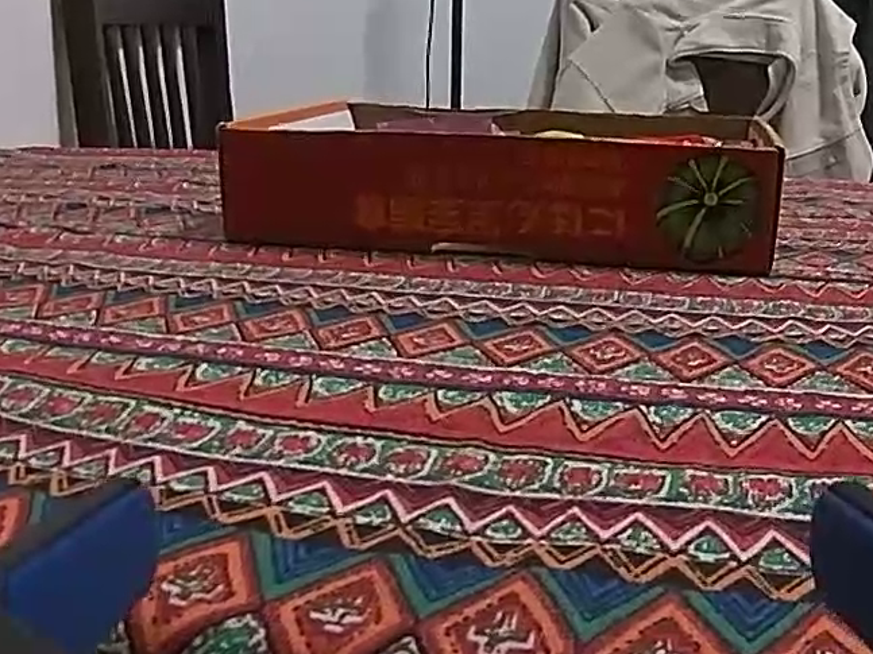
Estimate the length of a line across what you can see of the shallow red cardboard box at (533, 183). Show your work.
Physical size ≈ 32.0 cm
Edge pixels: (217, 164), (781, 198)
Size in the image = √((781 - 217)² + (198 - 164)²) = 565 px
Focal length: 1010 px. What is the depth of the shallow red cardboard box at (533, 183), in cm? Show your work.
Depth = focal length × physical size / size in the image = 1010 × 32.0 / 565 = 57.2 cm
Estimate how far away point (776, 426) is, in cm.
32.0
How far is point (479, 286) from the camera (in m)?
0.495
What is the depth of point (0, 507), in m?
0.245
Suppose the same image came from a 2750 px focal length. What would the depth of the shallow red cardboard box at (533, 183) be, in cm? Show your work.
Depth = focal length × physical size / size in the image = 2750 × 32.0 / 565 = 155.8 cm
